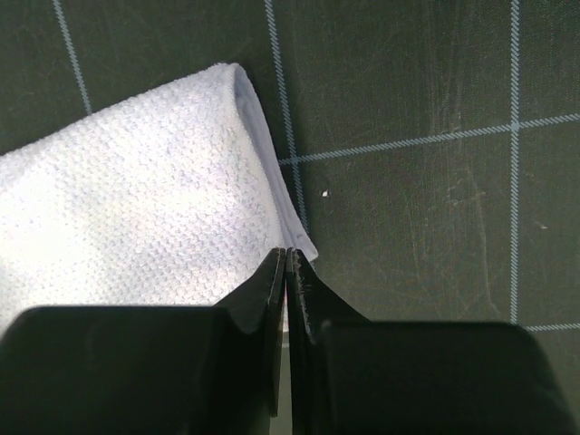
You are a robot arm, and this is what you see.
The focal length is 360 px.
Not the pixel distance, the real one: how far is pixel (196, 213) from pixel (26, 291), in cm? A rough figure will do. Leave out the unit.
12

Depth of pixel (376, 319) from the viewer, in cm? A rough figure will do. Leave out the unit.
20

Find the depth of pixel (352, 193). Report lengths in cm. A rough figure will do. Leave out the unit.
18

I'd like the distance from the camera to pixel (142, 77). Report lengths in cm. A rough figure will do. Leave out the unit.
18

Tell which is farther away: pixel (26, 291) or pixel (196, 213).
pixel (26, 291)

